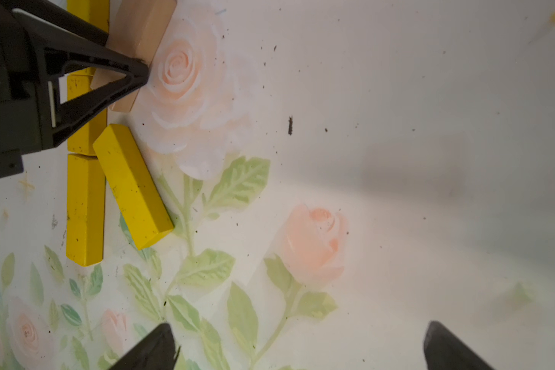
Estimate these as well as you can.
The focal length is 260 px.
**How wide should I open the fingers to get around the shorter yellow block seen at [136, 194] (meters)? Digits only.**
0.034

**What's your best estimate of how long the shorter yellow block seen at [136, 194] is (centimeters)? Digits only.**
9.5

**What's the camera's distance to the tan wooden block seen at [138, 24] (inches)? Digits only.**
7.4

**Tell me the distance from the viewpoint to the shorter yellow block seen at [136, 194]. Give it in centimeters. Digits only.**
19.7

